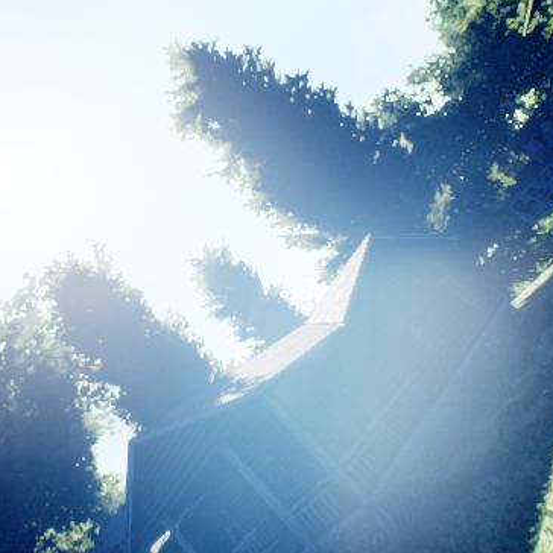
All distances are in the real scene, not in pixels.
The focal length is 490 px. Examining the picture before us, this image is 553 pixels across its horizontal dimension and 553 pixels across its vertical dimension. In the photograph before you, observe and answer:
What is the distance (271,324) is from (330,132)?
41.7 ft

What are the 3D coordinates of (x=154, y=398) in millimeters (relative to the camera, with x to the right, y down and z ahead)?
(-6639, 6584, 25462)

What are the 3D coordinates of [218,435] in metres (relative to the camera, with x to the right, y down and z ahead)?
(-1.65, 4.36, 13.15)

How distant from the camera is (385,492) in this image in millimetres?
11509

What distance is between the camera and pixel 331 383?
55.2 feet

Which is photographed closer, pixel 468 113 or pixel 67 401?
pixel 67 401

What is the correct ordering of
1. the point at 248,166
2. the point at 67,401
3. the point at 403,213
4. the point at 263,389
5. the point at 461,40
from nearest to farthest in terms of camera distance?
1. the point at 263,389
2. the point at 67,401
3. the point at 403,213
4. the point at 248,166
5. the point at 461,40

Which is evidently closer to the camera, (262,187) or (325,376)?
(325,376)

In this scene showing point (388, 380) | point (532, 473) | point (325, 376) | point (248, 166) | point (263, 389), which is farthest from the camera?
point (248, 166)

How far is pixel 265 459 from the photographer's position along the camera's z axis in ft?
64.6

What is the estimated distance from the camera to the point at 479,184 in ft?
82.0

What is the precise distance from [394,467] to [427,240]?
13442mm

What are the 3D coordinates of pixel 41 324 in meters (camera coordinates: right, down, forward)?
(-12.10, 2.46, 23.84)

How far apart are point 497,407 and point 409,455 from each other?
9.31 feet

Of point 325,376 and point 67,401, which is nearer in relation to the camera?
point 325,376

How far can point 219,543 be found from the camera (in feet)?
74.1

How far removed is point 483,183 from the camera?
24706 mm

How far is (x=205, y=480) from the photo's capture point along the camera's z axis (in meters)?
17.4

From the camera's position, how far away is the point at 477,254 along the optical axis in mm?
23617

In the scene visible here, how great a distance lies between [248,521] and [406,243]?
1421 cm

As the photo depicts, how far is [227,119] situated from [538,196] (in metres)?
48.3

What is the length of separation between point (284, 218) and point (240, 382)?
17204 millimetres

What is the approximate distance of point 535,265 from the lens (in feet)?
105
